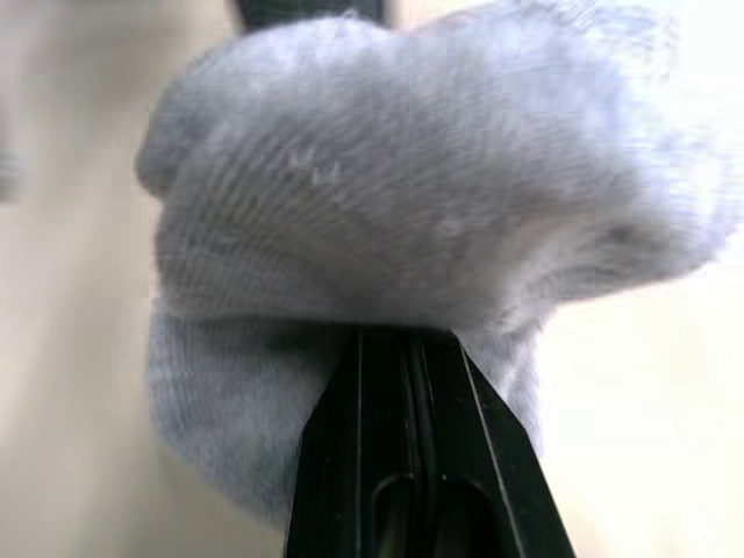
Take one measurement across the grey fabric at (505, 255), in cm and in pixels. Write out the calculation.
Real size ≈ 7.7 cm
Endpoints: (161, 285), (726, 236)
Size in pixels = √((726 − 161)² + (285 − 236)²) = 567 px
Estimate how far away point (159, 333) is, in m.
0.08
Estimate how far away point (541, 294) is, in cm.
6.9
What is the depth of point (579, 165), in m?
0.05
